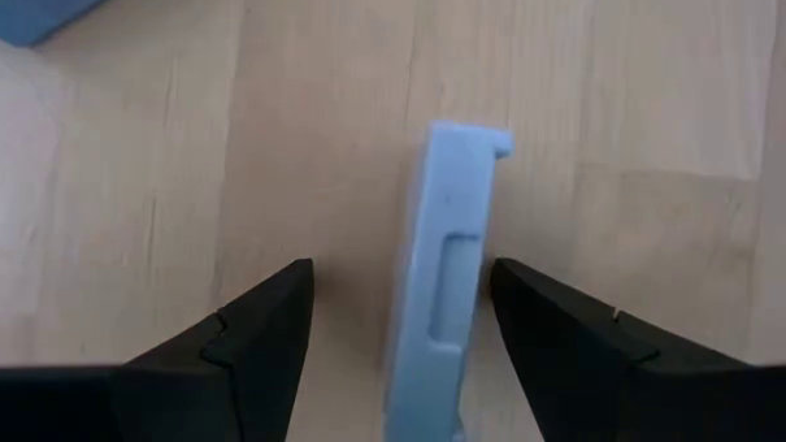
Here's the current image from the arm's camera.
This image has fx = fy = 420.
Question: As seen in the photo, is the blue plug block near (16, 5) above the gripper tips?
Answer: yes

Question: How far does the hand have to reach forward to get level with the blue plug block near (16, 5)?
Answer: ~1.2 cm

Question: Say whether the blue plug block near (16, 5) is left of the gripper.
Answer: yes

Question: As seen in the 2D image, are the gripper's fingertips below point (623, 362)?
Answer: no

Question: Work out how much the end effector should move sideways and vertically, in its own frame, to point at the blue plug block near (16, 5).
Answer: 9.3 cm left; 6.5 cm up

